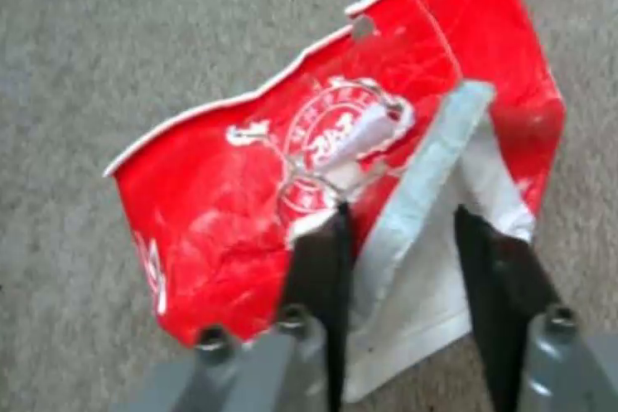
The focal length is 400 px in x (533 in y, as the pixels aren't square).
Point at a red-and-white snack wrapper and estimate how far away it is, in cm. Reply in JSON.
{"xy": [295, 151], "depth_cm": 13.5}
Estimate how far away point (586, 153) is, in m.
0.15
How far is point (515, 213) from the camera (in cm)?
13.2
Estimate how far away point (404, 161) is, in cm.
12.9
